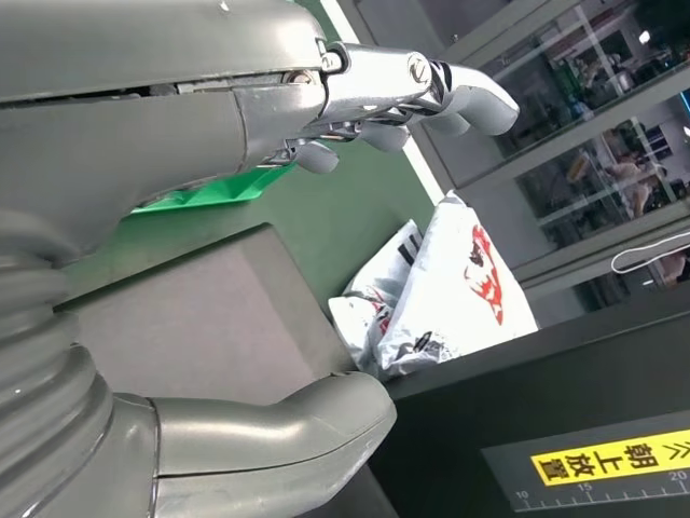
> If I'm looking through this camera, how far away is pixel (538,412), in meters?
Pixel (538,412) sits about 0.25 m away.
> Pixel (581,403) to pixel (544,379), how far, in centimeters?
I get 2 cm.
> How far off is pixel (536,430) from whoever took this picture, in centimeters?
It's about 26 cm away.
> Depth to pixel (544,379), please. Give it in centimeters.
Looks like 24 cm.
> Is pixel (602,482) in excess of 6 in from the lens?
yes
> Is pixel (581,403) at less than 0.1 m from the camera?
no
